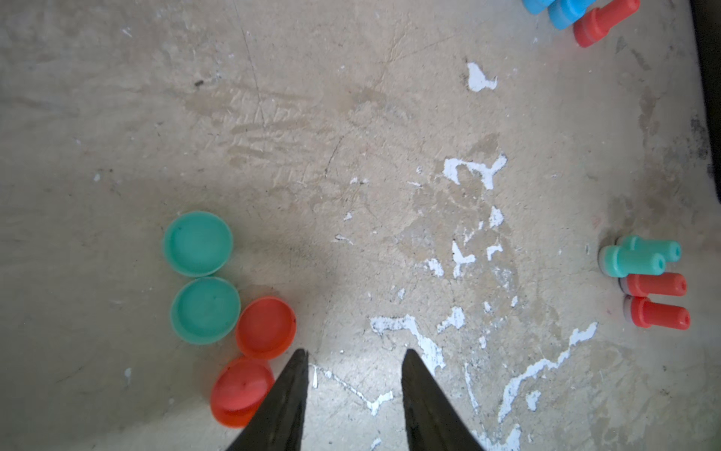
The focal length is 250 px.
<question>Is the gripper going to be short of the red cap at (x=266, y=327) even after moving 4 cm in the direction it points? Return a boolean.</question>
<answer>False</answer>
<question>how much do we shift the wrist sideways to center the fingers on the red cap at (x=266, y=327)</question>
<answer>4.3 cm left, more or less.</answer>
